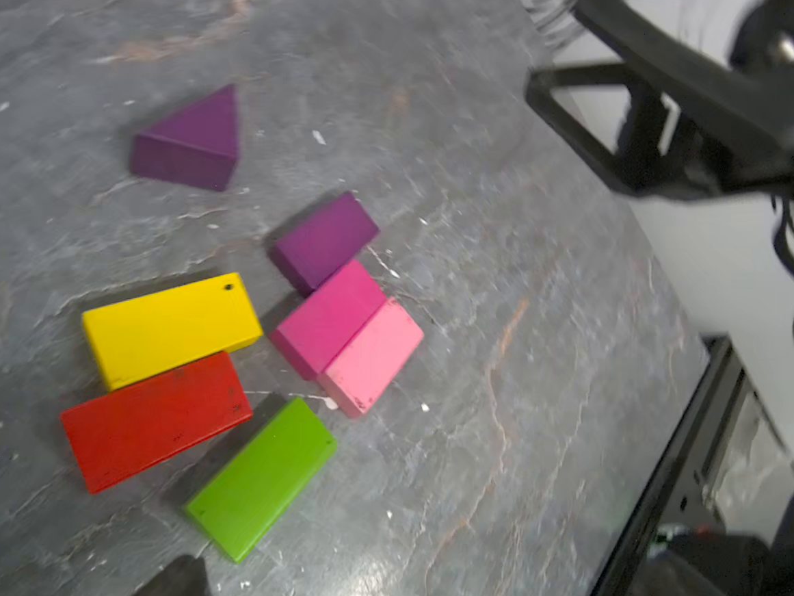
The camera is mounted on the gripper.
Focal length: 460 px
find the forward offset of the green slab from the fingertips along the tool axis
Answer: approx. 7.3 cm
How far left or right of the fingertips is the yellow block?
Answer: left: 10.7 cm
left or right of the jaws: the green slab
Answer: left
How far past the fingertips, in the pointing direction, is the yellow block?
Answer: approx. 9.9 cm
